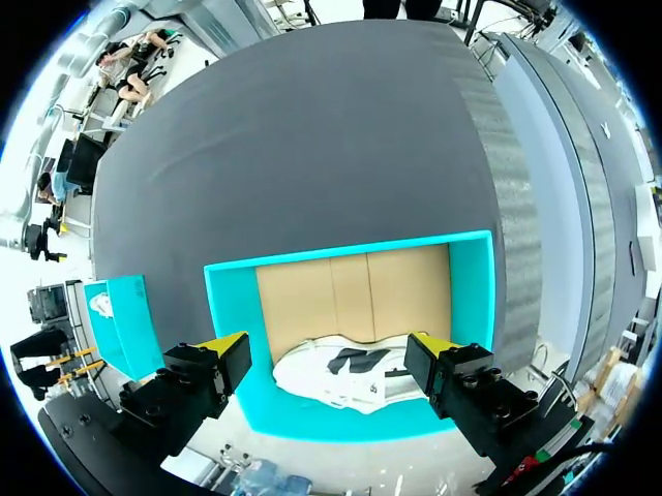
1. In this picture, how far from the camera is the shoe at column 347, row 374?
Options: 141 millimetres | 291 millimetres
291 millimetres
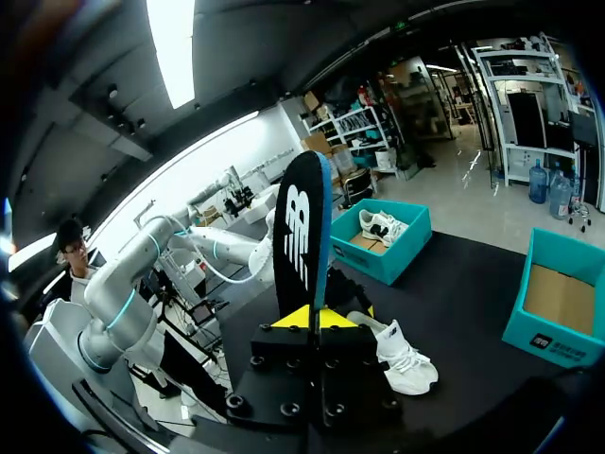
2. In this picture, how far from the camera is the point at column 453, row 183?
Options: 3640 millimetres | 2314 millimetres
2314 millimetres
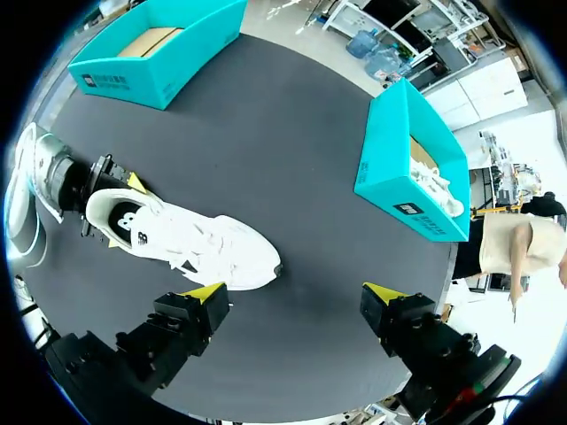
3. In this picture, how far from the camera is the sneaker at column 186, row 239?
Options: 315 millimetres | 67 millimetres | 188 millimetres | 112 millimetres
188 millimetres
